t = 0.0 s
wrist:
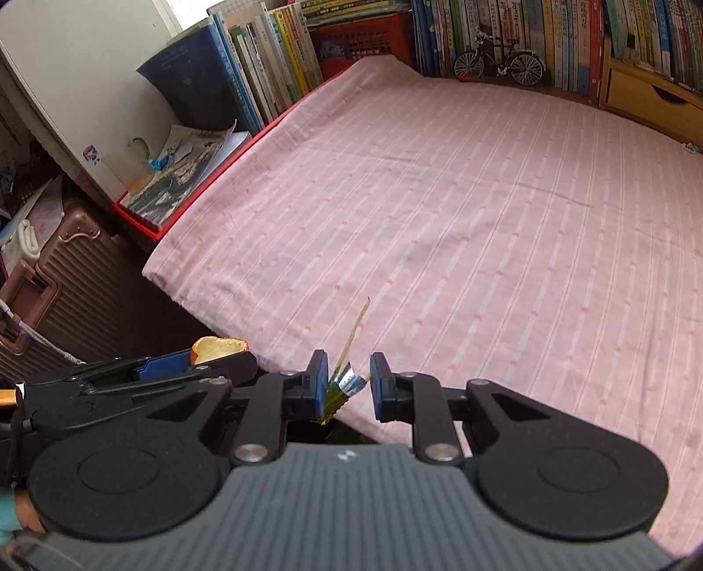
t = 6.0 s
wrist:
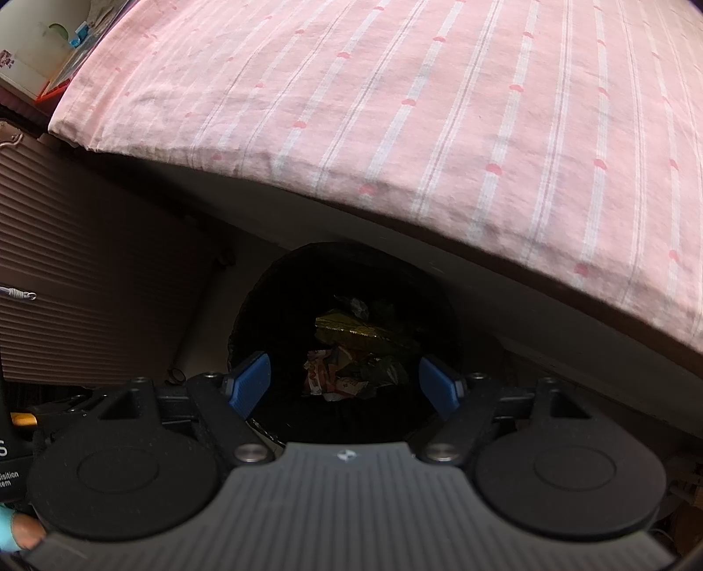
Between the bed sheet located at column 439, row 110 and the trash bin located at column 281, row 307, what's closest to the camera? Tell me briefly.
The bed sheet, I think.

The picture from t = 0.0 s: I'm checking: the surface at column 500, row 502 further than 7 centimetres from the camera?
Nope

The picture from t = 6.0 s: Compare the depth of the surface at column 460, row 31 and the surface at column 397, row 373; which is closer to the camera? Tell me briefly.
Closer: the surface at column 460, row 31

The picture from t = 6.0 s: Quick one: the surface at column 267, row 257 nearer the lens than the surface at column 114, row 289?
Nope

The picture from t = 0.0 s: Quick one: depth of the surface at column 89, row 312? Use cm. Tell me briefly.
Approximately 51.7 centimetres.

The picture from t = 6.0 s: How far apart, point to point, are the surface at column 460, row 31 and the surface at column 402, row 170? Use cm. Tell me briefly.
About 9.7 centimetres apart.

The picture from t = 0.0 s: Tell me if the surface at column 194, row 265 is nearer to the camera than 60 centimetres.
Yep

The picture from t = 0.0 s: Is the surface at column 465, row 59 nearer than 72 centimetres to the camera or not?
Yep

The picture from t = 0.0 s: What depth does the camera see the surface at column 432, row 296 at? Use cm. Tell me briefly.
Looks like 27.9 centimetres.

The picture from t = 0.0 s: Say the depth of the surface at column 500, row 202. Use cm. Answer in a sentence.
That's 31.3 centimetres.

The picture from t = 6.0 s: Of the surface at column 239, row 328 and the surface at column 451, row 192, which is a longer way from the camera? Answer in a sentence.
My answer is the surface at column 239, row 328.

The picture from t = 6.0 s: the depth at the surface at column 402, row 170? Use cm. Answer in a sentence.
Its depth is about 11.9 centimetres.

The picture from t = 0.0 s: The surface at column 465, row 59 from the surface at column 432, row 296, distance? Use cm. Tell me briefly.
Approximately 45.7 centimetres.

